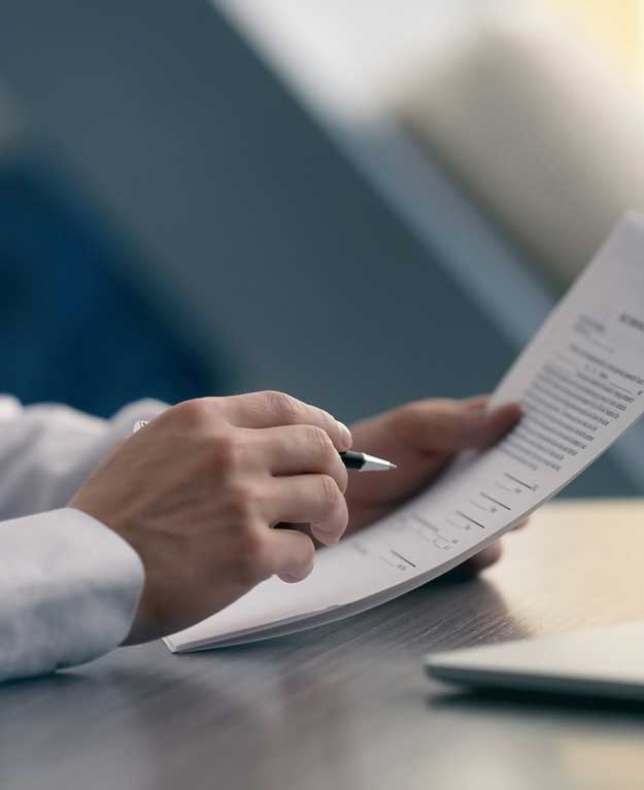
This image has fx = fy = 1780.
the depth at the pen located at (x=346, y=456)? No need to be exact. Reply in plain English.
Looks like 844 mm.
